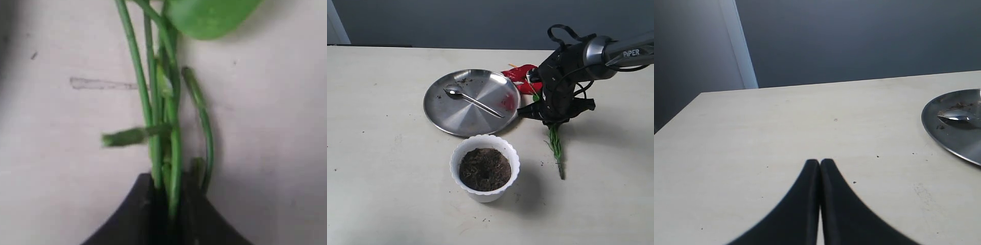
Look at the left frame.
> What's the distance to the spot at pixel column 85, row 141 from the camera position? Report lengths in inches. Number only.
4.3
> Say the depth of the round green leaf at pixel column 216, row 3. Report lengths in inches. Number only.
3.7
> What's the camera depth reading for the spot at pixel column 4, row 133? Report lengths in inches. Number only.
4.0
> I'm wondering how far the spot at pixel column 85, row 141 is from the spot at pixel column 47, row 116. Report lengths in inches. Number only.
0.6
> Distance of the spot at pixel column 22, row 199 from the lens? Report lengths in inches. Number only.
4.2
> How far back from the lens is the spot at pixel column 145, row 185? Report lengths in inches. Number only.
4.0
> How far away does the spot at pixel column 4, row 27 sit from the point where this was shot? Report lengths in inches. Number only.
3.8
